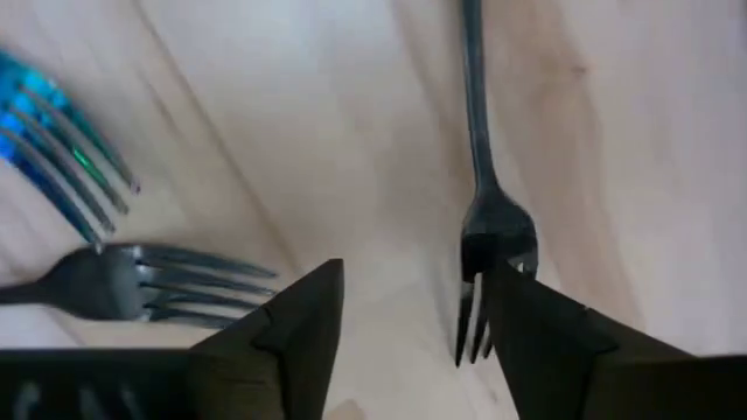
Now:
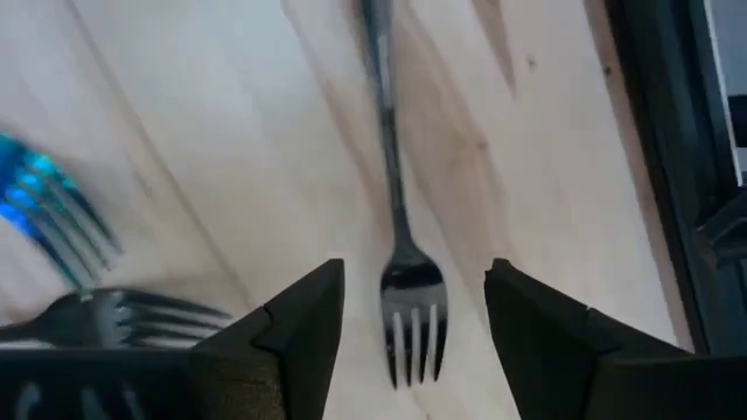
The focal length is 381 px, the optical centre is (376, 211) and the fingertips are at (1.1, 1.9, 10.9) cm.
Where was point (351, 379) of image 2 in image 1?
[409, 355]
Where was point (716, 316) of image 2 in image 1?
out of view
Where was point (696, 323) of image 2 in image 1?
out of view
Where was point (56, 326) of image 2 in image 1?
[64, 289]
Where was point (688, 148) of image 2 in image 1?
out of view
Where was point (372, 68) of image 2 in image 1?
out of view
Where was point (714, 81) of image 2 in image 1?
out of view
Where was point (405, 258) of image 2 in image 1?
[488, 208]
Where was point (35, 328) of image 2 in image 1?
[40, 292]
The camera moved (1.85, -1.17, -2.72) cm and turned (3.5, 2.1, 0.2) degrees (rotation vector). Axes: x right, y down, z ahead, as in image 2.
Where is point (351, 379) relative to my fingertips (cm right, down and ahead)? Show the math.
Same point in image 1: (409, 355)
Lens distortion: small
Corrected for the turn = (409, 355) rotated by (-3.5, -2.1, -0.2) degrees = (396, 382)
Parallax in x = 396 - 351 = 45 px
Pixels from centre = 396 - 376 = 20 px
Depth = (focal length * move right - pixels from centre * move ahead) / parallax = (381 * 1.85 - 20 * (-2.72)) / 45 = (704.85 - (-54.4)) / 45 = 759.25 / 45 = 16.9 cm
Right of the camera = (x - centre x) * depth / focal length = (351 - 376) * 16.9 / 381 = -1.1 cm
Down from the camera = (y - centre y) * depth / focal length = (379 - 211) * 16.9 / 381 = 7.5 cm
Offset = (right, down, depth) - fingertips = (-1.1, 7.5, 16.9) - (1.1, 1.9, 10.9) = (-2.2, 5.6, 6.0) cm
If I closed now, would that point be between the fingertips? no
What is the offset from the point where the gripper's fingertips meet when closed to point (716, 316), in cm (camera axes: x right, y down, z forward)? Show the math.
Same point in image 1: out of view, so can't triangulate
Depth: about 17.6 cm
Right of the camera: about 15.9 cm
Down from the camera: about 4.9 cm
Offset = (right, down, depth) - fingertips = (15.9, 4.9, 17.6) - (1.1, 1.9, 10.9) = (14.8, 3.0, 6.7) cm
If I closed now, would that point be between the fingertips? no
